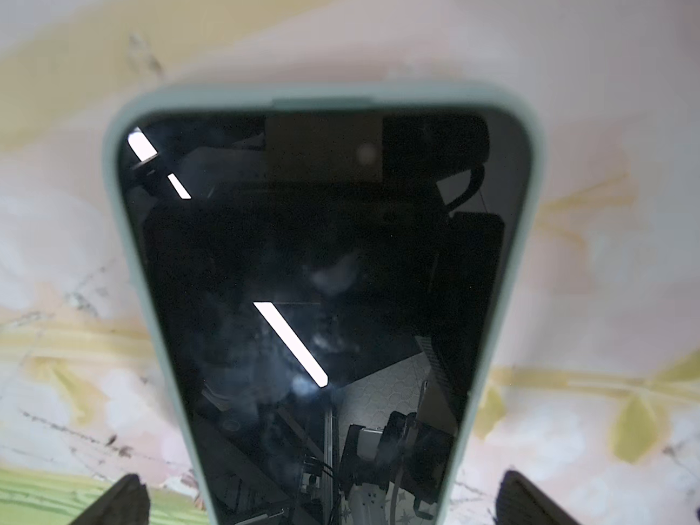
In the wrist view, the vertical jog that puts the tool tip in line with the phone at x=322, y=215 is 7 cm up.
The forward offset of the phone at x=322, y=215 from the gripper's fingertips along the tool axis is 1 cm.
